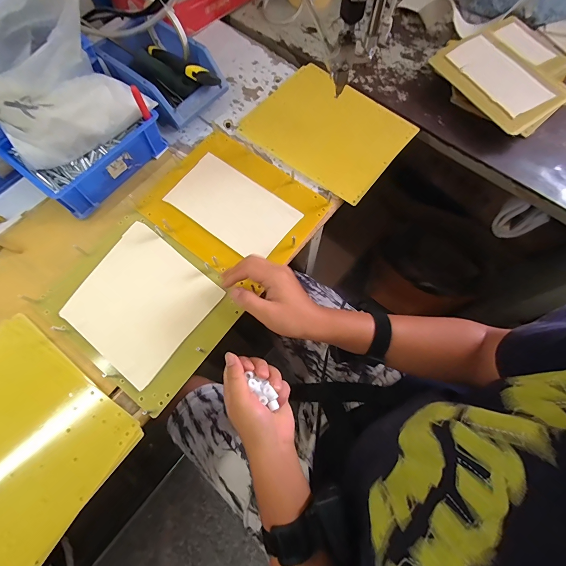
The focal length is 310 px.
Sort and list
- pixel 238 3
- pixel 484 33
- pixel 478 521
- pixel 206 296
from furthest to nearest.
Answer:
pixel 238 3 > pixel 484 33 > pixel 206 296 > pixel 478 521

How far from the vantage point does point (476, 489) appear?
0.804 feet

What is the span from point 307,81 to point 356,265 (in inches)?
26.84

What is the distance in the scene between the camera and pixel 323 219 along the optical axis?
1.592 feet

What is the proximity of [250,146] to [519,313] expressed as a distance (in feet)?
2.286

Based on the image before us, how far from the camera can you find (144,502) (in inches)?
38.73

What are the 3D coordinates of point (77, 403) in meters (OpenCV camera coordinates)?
(-0.256, 0.150, 0.386)

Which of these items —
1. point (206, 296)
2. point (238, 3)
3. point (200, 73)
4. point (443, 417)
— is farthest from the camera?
point (238, 3)

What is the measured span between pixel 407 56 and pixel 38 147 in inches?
26.12

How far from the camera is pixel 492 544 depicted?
0.674 ft

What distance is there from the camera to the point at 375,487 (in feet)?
1.057

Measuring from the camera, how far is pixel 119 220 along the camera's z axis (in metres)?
0.476

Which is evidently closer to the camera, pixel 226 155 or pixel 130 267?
pixel 130 267

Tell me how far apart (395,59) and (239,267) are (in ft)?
1.809

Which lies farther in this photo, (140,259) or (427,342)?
(140,259)

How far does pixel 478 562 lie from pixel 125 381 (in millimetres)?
387

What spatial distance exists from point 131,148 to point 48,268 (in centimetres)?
21.6

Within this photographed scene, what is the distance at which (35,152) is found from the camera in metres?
0.431

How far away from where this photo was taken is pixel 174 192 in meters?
0.486

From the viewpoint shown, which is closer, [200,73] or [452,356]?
[452,356]

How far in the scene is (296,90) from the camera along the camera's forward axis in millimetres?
556

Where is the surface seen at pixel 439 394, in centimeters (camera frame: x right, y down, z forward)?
(20.5, 14.5, 40.5)

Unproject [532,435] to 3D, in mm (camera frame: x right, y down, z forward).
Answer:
(172, 105, 213)
